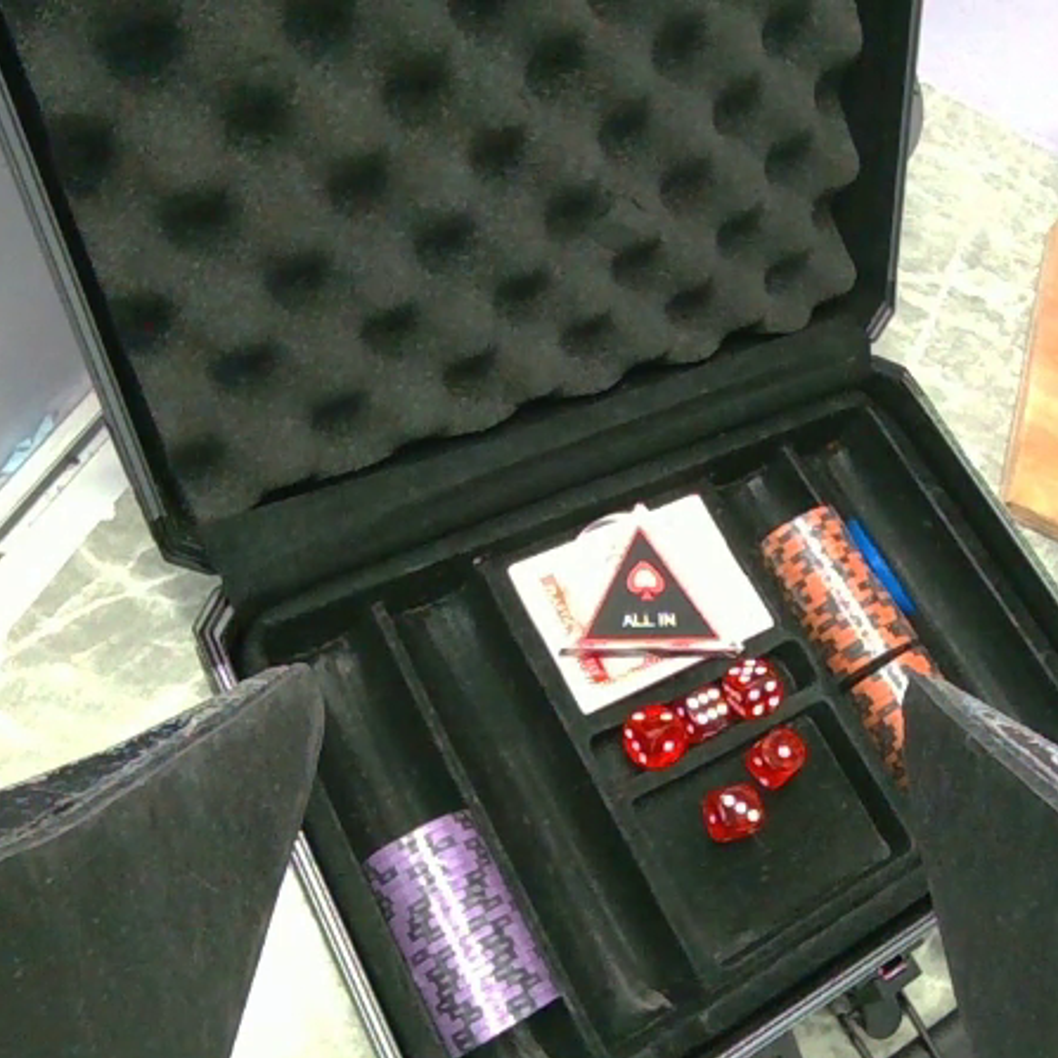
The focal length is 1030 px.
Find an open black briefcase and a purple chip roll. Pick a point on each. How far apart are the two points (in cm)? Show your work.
Open black briefcase: pixel (429, 237), depth ≈ 34.5 cm
Purple chip roll: pixel (460, 929), depth ≈ 31.9 cm
Offset in the image plane ≈ 22.5 cm
Depth offset = 34.5 − 31.9 = 2.6 cm
Total distance = √(offset in the image plane² + depth offset²) = √(22.5² + 2.6²) = 22.6 cm
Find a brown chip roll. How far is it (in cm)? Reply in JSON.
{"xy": [831, 604], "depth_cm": 41.4}
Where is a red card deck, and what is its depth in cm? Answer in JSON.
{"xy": [602, 673], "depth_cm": 39.0}
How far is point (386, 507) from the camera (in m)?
0.356
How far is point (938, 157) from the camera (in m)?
0.622
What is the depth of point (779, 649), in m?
0.423
